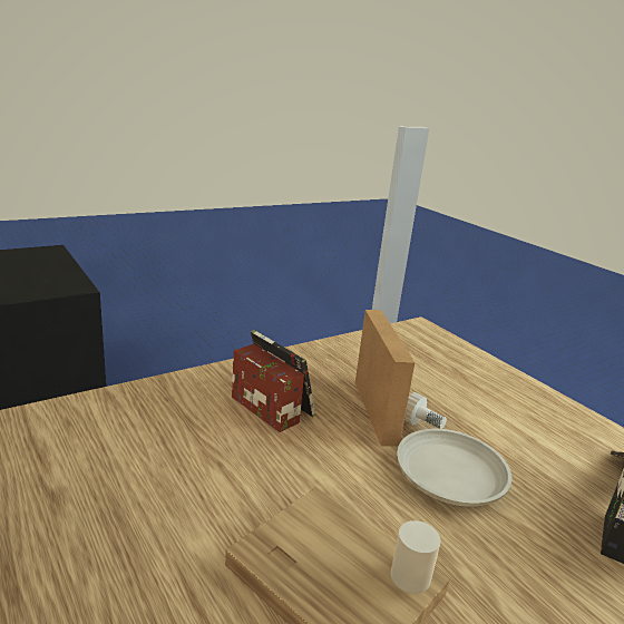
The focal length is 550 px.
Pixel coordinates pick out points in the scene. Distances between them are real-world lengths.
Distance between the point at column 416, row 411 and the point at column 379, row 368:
95 mm
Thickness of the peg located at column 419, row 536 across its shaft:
41 mm
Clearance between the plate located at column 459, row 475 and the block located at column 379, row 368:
7 mm
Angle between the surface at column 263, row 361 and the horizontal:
1 degree
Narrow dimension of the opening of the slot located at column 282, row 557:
15 mm
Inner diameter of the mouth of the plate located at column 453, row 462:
145 mm
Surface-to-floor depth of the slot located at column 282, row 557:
4 mm
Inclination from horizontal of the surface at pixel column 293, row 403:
90 degrees
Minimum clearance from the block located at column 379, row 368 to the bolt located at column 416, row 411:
14 mm
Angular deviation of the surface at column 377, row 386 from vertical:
0 degrees
